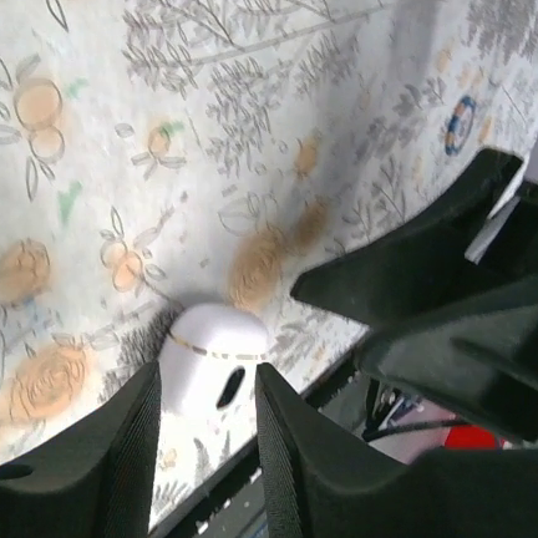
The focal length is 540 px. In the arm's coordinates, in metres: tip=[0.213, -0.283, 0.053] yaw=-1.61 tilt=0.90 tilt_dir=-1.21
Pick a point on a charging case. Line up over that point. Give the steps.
Charging case: at (217, 344)
Spot straight below the gripper: (106, 310)
Gap right in the picture: about 0.031 m
Gap up in the picture: about -0.021 m
Picture right, in the arm's axes = (cos(yaw), sin(yaw)) = (cos(-1.61), sin(-1.61)) = (-0.039, -0.999)
Picture up, in the arm's axes = (-sin(yaw), cos(yaw)) = (0.999, -0.039)
Move = gap right * picture right + gap up * picture up = 0.031 * (-0.039, -0.999) + (-0.021) * (0.999, -0.039) = (-0.022, -0.030) m
New position = tip + move = (0.213, -0.283) + (-0.022, -0.030) = (0.191, -0.313) m
Length of the move = sqrt((-0.022)^2 + (-0.030)^2) = 0.037 m
Lined up before moving (within 0.02 m)? 0.037 >= 0.02, so no
